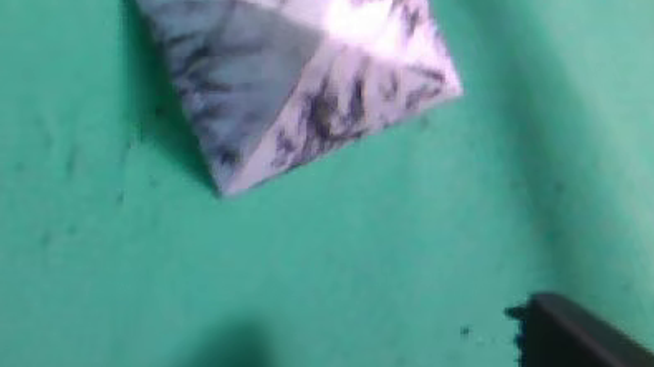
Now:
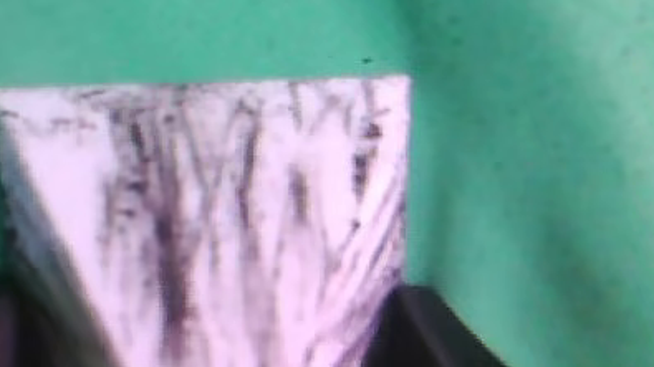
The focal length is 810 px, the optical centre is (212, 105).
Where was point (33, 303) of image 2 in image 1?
on the gripper
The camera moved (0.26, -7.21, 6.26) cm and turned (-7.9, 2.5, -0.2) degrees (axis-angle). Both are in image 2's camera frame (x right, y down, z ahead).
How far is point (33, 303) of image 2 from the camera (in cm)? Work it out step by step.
In image 1: it moves with the camera, so can't triangulate
Estimated depth ≈ 10.6 cm
